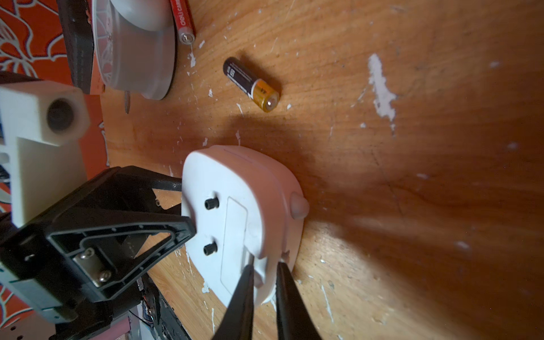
1. So that the arms' paths don't cross, which object should the left-hand arm in the image handle, the red battery at (182, 17) or the black-and-gold AA battery at (265, 96)?
The red battery.
2. What sign is the red battery at (182, 17)'s horizontal offset from centre if leftward counts as positive, negative or positive?
Positive.
